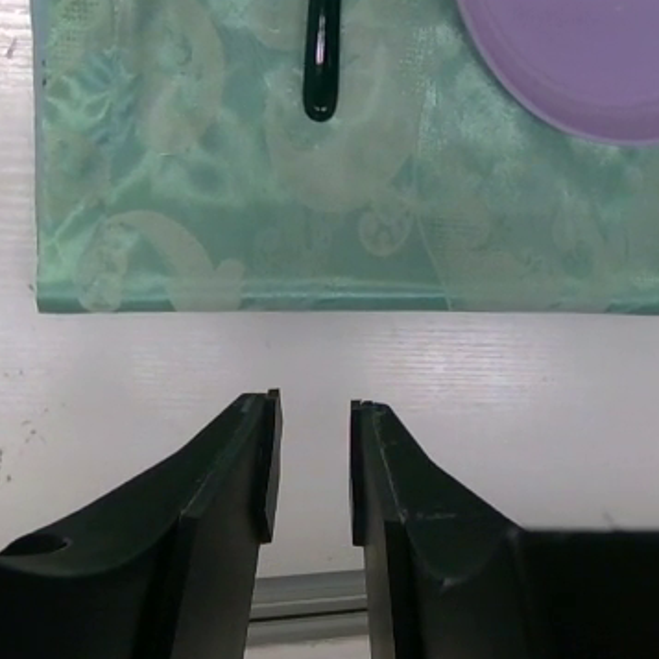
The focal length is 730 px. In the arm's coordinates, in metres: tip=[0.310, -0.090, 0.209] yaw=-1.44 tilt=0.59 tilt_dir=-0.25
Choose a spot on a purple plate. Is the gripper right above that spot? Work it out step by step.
Purple plate: at (632, 11)
Going straight down, the gripper lands at: (225, 229)
Offset right in the image ≈ 0.187 m
Offset up in the image ≈ 0.094 m
Image right, in the arm's axes = (cos(yaw), sin(yaw)) = (cos(-1.44), sin(-1.44)) = (0.130, -0.991)
Image up, in the arm's axes = (-sin(yaw), cos(yaw)) = (0.991, 0.130)
Move = offset right · image right + offset up · image up = 0.187 · (0.130, -0.991) + 0.094 · (0.991, 0.130) = (0.117, -0.173) m
Goal = tip + move = (0.310, -0.090) + (0.117, -0.173) = (0.427, -0.263) m
Length of the move = √(0.117² + (-0.173)²) = 0.209 m
Lined up (within 0.02 m)? 0.209 ≥ 0.02, so no
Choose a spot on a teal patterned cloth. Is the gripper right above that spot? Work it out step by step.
Teal patterned cloth: at (189, 189)
Going straight down, the gripper lands at: (225, 229)
Offset right in the image ≈ -0.015 m
Offset up in the image ≈ 0.018 m
Image right, in the arm's axes = (cos(yaw), sin(yaw)) = (cos(-1.44), sin(-1.44)) = (0.130, -0.991)
Image up, in the arm's axes = (-sin(yaw), cos(yaw)) = (0.991, 0.130)
Move = offset right · image right + offset up · image up = -0.015 · (0.130, -0.991) + 0.018 · (0.991, 0.130) = (0.016, 0.017) m
Goal = tip + move = (0.310, -0.090) + (0.016, 0.017) = (0.326, -0.073) m
Length of the move = √(0.016² + 0.017²) = 0.023 m
Lined up (within 0.02 m)? 0.023 ≥ 0.02, so no
